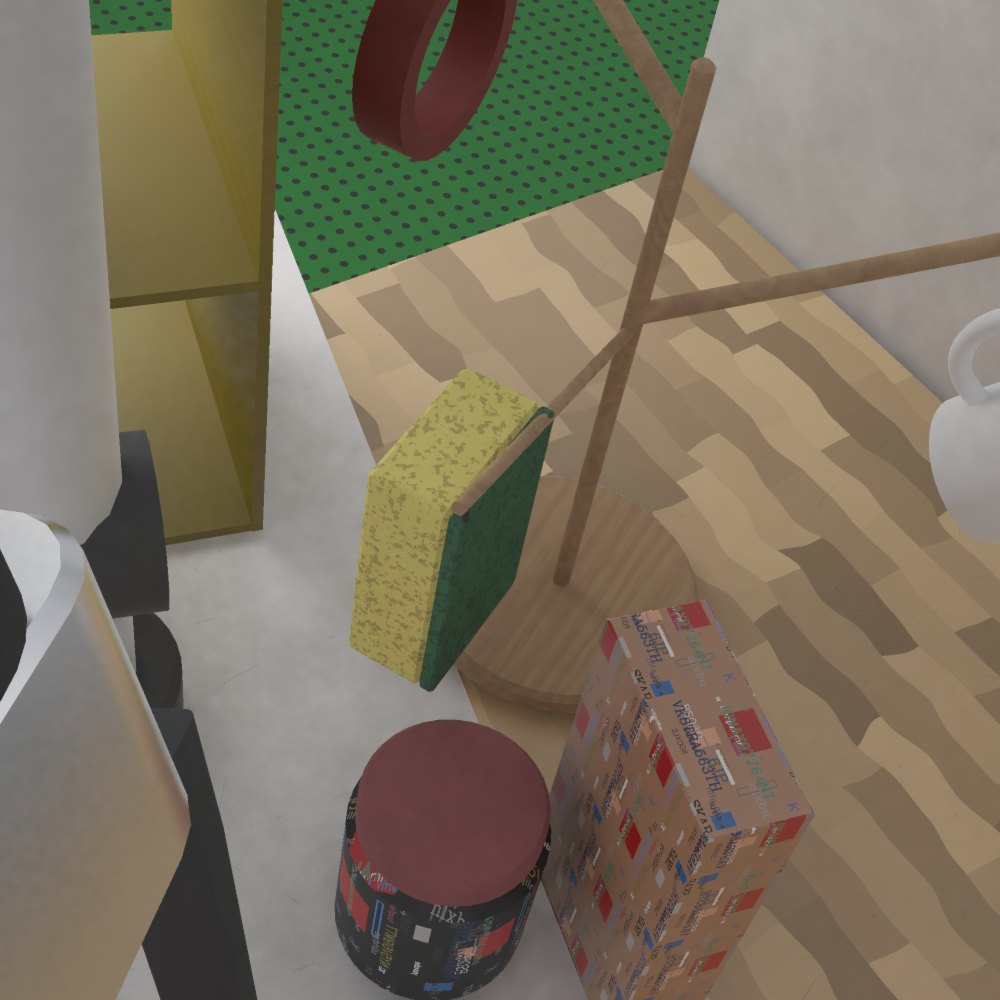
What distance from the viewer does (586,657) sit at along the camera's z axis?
0.738m

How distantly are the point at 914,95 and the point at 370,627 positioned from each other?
0.460 meters

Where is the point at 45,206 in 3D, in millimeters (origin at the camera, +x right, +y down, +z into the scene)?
(-131, -85, 450)

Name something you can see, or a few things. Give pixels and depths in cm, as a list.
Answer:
- sponge (429, 545): 54.5 cm
- box (666, 810): 52.9 cm

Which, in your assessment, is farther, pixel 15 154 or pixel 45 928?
pixel 15 154

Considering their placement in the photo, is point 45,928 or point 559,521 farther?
point 559,521

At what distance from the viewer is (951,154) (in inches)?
33.20

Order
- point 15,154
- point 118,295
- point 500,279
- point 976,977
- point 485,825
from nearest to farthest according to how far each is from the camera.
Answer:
point 15,154 < point 485,825 < point 118,295 < point 976,977 < point 500,279

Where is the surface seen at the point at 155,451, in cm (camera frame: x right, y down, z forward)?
(-17.6, -2.5, 79.4)

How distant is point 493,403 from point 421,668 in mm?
109

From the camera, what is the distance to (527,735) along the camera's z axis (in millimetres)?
723

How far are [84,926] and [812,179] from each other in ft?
2.599

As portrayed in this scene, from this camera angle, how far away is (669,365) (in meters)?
0.897

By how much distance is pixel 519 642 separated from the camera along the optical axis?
0.738 m

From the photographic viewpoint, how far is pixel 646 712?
0.532 metres

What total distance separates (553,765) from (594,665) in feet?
0.510

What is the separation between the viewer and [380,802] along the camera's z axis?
1.897 feet

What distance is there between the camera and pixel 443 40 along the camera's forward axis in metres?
2.387
